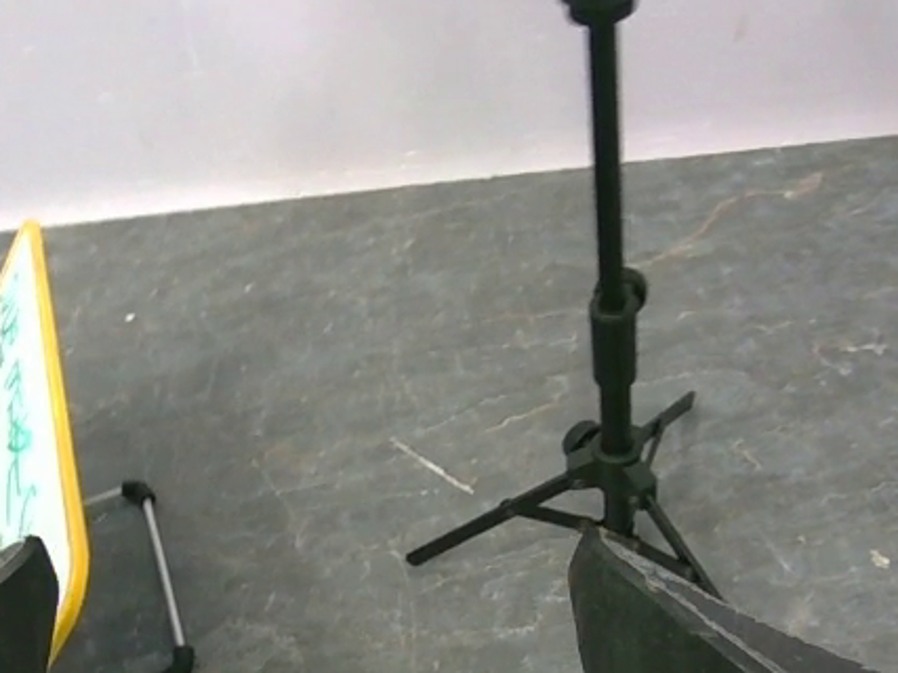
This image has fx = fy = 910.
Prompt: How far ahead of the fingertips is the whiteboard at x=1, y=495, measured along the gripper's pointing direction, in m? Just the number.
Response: 0.174

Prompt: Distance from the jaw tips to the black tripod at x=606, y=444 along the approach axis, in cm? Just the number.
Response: 18.2

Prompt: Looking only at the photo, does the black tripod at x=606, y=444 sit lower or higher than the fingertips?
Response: higher

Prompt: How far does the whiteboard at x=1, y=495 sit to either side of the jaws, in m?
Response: 0.149 to the left

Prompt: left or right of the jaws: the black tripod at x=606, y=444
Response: right

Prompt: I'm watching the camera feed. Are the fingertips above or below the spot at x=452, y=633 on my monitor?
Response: above

